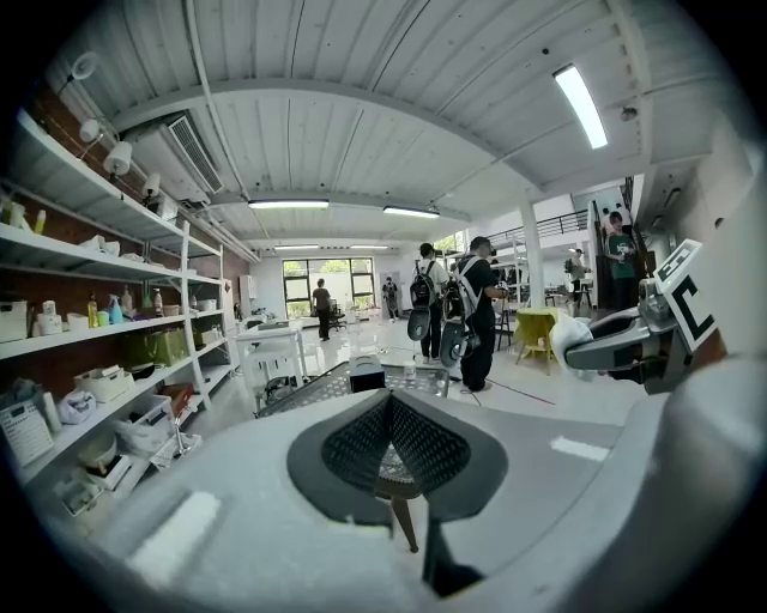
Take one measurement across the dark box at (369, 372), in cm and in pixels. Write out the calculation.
Physical size: about 14.5 cm
Endpoints: (350, 374), (384, 372)
Apparent size = sqrt((384 - 350)^2 + (374 - 372)^2) = 34 px
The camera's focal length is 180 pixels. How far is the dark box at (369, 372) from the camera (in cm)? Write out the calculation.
Depth = focal length * physical size / apparent size = 180 * 14.5 / 34 = 76.8 cm
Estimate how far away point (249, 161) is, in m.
1.590
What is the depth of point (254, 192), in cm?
222.7
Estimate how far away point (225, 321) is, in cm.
220.8
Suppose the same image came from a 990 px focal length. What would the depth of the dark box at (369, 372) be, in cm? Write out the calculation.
Depth = focal length * physical size / apparent size = 990 * 14.5 / 34 = 422.2 cm
